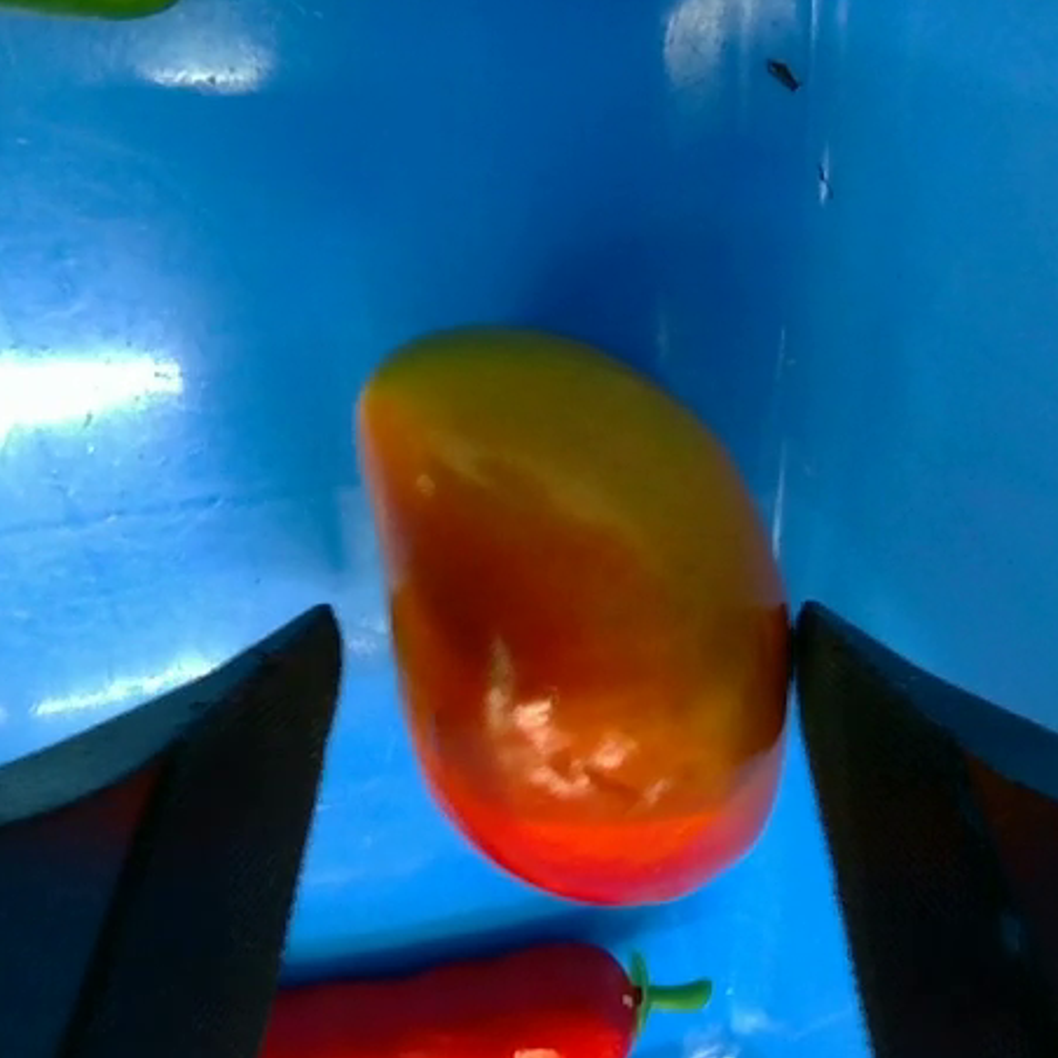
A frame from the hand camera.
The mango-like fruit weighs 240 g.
What distance separates the object at 546,485 from the camera? about 0.117 m
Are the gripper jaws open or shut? Open, either side of the fruit
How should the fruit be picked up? Center the jaws around its middle and close them gently, since its smooth, rounded surface could slip.
Let me know the length of the object at 546,485. about 0.084 m
Jaw opening for the object at 546,485? about 0.056 m
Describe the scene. A shiny, mango-like fruit in orange, red and green lies on a glossy blue surface between two dark gripper jaws. Below it is part of a red pepper-shaped item with a green stem, and a bit of something green shows at the top left corner.
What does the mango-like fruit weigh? The mango-like fruit weighs 240 g.
